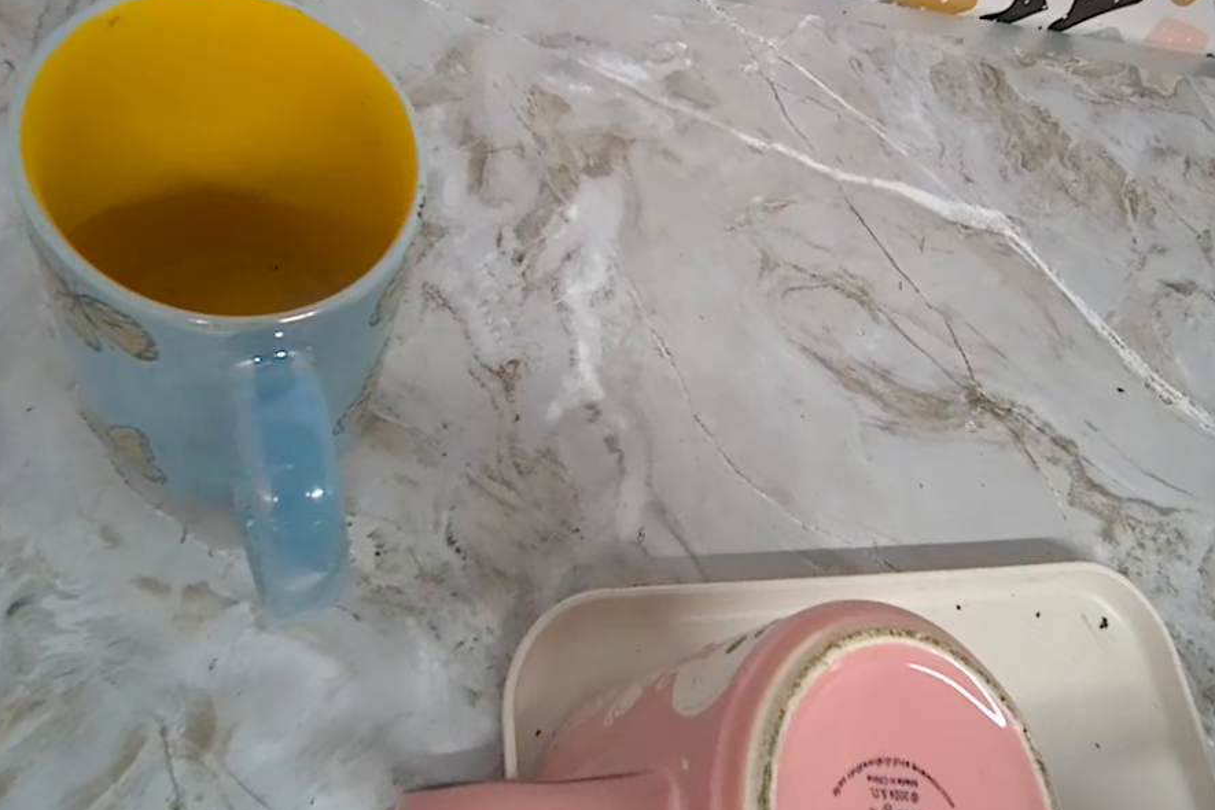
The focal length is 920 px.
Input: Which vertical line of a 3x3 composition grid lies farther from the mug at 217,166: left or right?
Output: right
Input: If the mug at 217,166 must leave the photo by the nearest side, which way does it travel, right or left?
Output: left
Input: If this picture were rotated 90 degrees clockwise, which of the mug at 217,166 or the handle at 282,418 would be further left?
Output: the handle
